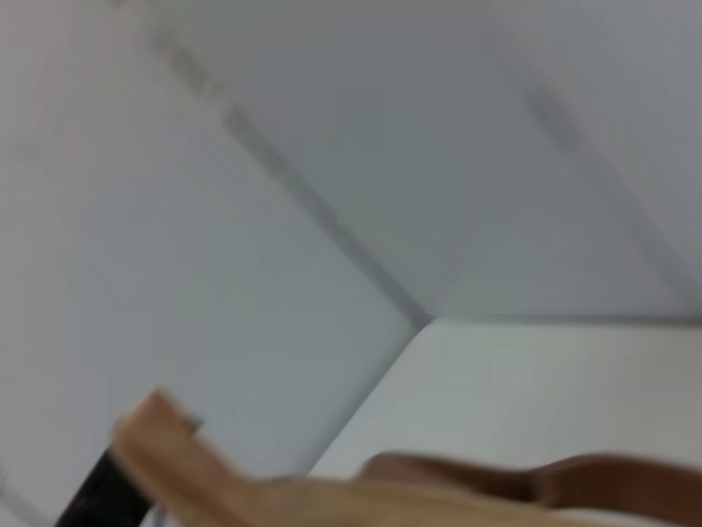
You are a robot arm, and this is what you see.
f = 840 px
1. depth of pixel (521, 407)
Measure in meters. No need to be exact.
0.68
2. depth of pixel (211, 7)
Measure in meters. No need to be exact.
0.77
3. depth of pixel (362, 248)
Measure in meters. No need to be exact.
0.92
4. depth of pixel (513, 434)
Measure in meters. No need to be exact.
0.66
